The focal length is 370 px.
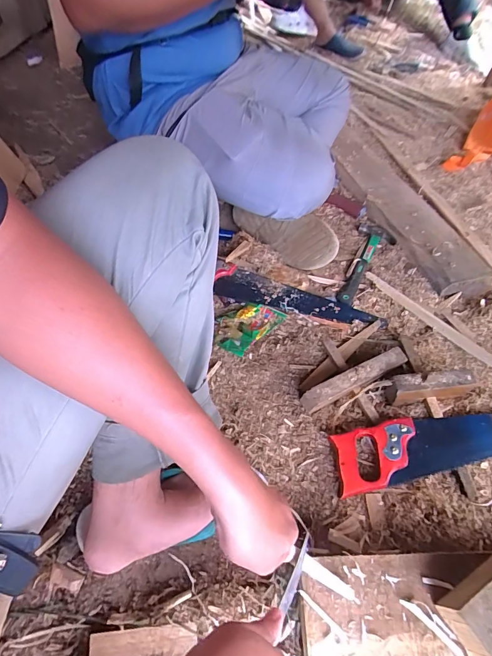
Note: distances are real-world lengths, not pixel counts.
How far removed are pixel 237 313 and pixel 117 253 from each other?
0.420 metres

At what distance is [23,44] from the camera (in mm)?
1585

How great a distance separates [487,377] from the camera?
63.3 centimetres

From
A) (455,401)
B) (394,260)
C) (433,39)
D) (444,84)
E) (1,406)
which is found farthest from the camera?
(433,39)

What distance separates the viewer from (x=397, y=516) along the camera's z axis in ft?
1.674

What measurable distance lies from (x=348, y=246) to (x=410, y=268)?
0.145 m

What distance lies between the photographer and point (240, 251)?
0.795 metres

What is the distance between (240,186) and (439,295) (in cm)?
45.0

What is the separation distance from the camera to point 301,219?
790 mm

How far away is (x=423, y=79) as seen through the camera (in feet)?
4.363

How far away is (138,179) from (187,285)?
0.104m

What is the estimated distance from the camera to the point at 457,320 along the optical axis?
2.324ft

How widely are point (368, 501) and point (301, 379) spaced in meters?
0.216

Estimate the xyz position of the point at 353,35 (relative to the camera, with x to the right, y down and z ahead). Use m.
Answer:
(0.471, -1.273, 1.607)

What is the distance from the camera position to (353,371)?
597 millimetres

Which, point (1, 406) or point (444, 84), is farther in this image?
point (444, 84)

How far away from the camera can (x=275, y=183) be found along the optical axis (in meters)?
0.704

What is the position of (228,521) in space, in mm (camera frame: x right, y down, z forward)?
(-14, 151, 289)

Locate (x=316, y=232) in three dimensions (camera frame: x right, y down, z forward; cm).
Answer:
(14.7, -19.9, 77.0)

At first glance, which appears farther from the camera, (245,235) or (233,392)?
(245,235)

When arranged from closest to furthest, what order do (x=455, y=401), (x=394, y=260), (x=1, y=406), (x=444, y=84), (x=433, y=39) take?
(x=1, y=406)
(x=455, y=401)
(x=394, y=260)
(x=444, y=84)
(x=433, y=39)

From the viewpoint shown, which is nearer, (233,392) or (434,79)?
(233,392)

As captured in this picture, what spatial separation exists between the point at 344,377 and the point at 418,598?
28.9cm
